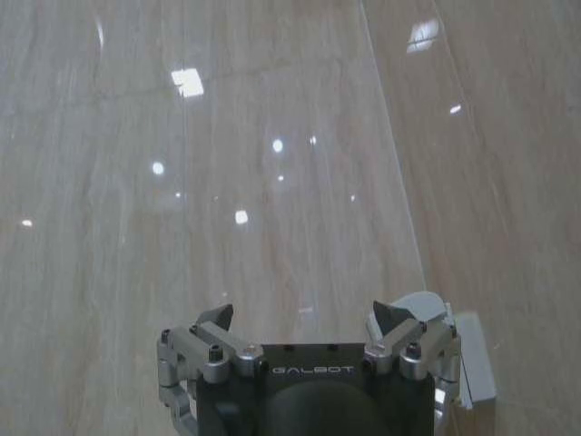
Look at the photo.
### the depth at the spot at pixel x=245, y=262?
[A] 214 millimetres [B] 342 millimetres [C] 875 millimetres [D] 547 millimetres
[D] 547 millimetres

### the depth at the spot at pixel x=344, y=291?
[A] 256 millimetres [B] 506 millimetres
[B] 506 millimetres

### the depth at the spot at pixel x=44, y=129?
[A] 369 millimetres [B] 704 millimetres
[B] 704 millimetres

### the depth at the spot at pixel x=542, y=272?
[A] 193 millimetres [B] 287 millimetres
[B] 287 millimetres

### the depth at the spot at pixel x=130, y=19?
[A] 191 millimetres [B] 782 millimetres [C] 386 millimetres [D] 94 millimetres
[B] 782 millimetres

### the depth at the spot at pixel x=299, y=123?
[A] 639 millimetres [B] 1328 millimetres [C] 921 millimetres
[A] 639 millimetres

